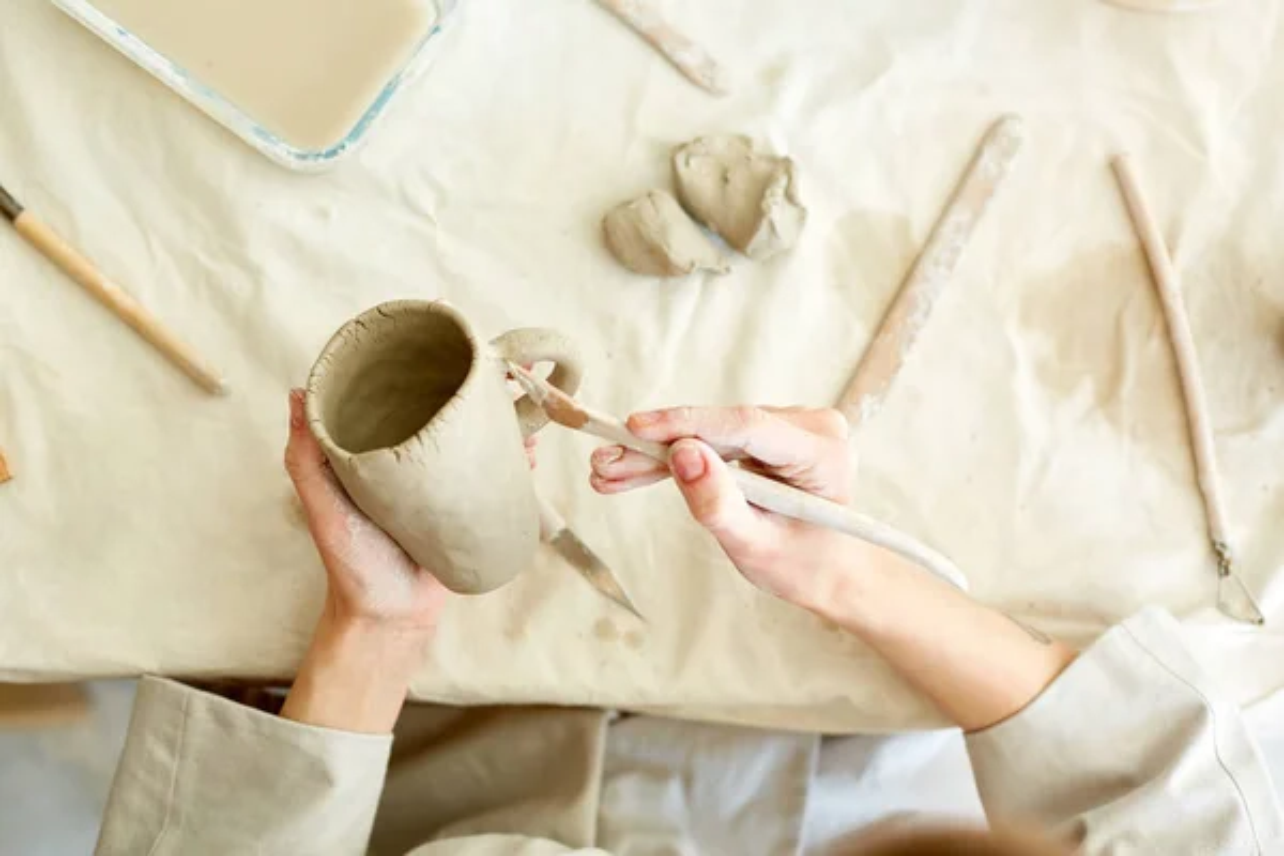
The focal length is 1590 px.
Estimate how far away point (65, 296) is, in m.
0.722
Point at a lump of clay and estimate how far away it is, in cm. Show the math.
Position in the image: (741, 193)
Endpoints: (679, 146), (797, 238)
Size in the image = √((797 - 679)² + (238 - 146)²) = 150 px
True size ≈ 6.7 cm
Distance from the camera = focal length × true size / size in the image = 1590 × 6.7 / 150 = 71.0 cm
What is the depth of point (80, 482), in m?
0.703
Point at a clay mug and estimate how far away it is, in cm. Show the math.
Position in the image: (437, 435)
Endpoints: (379, 307), (501, 585)
Size in the image = √((501 - 379)² + (585 - 307)²) = 304 px
True size ≈ 10.6 cm
Distance from the camera = focal length × true size / size in the image = 1590 × 10.6 / 304 = 55.4 cm
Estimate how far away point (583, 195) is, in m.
0.744
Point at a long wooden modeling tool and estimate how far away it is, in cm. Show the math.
Position in the image: (1193, 390)
Endpoints: (1124, 155), (1244, 621)
Size in the image = √((1244 - 1124)² + (621 - 155)²) = 481 px
True size ≈ 21.8 cm
Distance from the camera = focal length × true size / size in the image = 1590 × 21.8 / 481 = 72.1 cm
